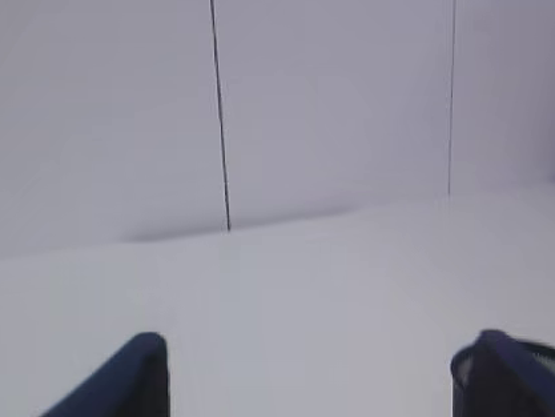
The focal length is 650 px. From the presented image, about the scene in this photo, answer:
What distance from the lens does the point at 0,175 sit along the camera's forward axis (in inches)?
30.56

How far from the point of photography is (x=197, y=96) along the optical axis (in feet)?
2.670

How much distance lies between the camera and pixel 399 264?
0.755 metres

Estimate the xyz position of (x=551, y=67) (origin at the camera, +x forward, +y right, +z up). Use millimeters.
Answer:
(948, 402, 207)

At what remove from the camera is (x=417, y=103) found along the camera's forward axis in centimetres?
90.6

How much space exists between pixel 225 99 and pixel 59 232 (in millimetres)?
262

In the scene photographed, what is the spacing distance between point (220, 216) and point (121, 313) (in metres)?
0.235

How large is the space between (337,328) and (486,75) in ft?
1.614

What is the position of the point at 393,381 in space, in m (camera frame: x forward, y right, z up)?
(0.532, 0.094, -0.141)

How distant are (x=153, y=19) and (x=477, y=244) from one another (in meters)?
0.474

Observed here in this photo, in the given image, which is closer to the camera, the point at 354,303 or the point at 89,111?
the point at 354,303

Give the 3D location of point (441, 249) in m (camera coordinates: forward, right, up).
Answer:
(0.794, 0.200, -0.051)

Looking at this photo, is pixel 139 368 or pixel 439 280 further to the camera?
pixel 439 280

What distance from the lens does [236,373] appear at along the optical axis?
21.88 inches

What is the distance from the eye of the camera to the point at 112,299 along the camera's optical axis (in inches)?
27.88

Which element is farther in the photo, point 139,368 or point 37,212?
point 37,212

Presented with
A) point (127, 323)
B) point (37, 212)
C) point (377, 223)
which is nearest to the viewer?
point (127, 323)

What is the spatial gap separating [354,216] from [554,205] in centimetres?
29.0

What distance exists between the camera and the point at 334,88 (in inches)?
33.98

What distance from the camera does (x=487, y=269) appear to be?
731mm

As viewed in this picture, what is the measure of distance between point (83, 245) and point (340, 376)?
42.7cm

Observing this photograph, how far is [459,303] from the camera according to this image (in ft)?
2.154

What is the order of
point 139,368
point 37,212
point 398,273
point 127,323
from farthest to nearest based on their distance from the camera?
point 37,212, point 398,273, point 127,323, point 139,368
